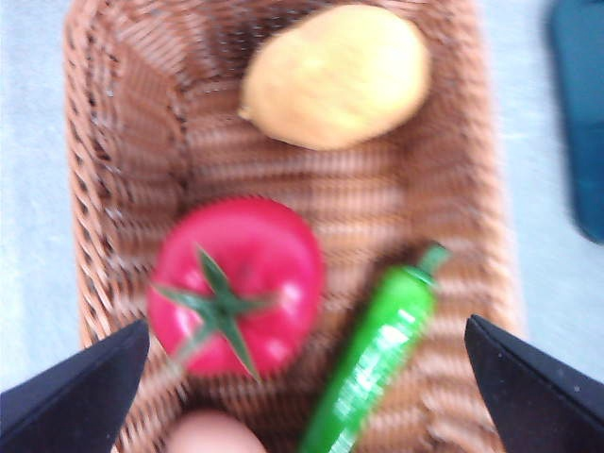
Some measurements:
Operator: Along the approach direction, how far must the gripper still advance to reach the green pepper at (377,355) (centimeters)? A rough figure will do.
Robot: About 8 cm.
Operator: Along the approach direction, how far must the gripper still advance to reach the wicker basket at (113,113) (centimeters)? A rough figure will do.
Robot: About 11 cm.
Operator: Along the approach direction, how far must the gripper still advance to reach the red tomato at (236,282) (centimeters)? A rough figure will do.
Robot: About 5 cm.
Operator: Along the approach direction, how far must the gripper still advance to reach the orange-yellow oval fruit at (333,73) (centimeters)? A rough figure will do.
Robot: About 10 cm.
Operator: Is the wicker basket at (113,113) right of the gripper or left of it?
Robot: Left.
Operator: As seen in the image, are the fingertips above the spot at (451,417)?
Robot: Yes.
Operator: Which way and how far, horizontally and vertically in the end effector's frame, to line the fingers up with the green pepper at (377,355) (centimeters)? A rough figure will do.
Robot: Right: 3 cm, then down: 7 cm.
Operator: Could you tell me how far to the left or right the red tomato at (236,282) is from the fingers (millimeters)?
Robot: Left: 31 mm.
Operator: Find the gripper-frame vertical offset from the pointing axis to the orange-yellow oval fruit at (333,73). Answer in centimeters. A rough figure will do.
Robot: Up: 7 cm.
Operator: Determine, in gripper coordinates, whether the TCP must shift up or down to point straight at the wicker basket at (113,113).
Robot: Up.
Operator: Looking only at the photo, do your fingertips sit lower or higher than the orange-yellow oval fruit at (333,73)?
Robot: Lower.
